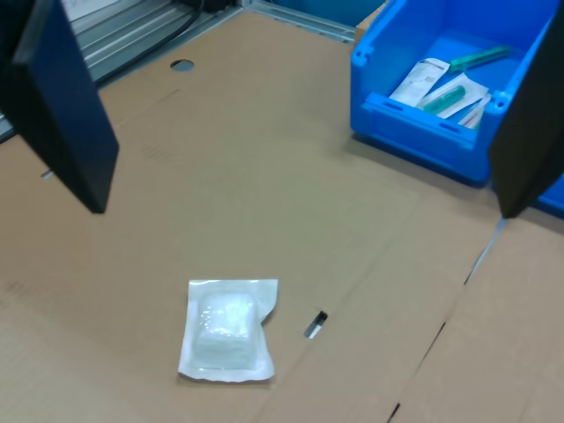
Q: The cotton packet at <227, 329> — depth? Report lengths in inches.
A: 15.1 in.
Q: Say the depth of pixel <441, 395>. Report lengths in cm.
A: 38.6 cm.
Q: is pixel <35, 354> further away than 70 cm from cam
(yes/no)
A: No.
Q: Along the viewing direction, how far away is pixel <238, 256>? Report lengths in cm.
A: 47.6 cm.
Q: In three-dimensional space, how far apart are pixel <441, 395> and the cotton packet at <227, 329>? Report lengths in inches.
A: 6.2 in.
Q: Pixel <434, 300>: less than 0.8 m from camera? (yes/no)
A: Yes.
